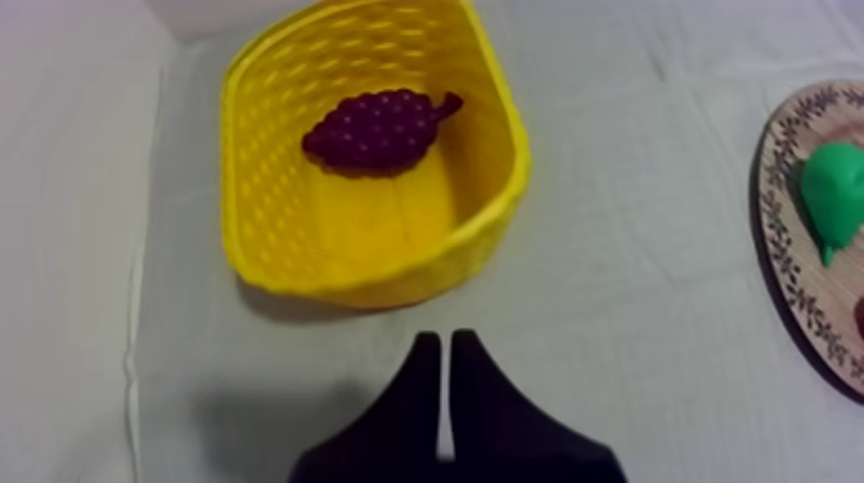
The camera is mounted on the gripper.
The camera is 35.6 cm above the table.
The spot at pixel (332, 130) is 4.6 cm above the table.
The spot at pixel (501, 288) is 0.0 cm above the table.
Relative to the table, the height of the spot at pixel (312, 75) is 5.8 cm.
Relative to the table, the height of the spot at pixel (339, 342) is 0.0 cm.
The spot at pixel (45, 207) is 13.1 cm above the table.
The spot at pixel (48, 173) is 13.7 cm above the table.
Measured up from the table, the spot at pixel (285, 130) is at 4.0 cm.
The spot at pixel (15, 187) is 17.0 cm above the table.
